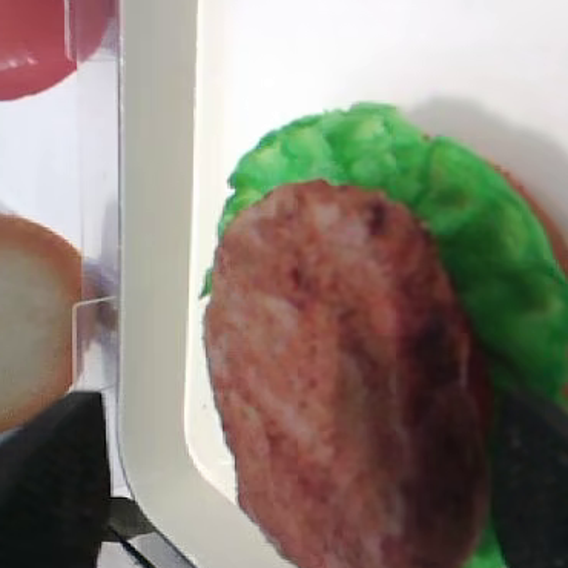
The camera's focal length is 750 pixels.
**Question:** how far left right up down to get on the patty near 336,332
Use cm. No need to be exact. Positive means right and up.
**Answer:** 1, 1

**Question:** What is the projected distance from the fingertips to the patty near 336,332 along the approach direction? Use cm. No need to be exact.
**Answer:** 2

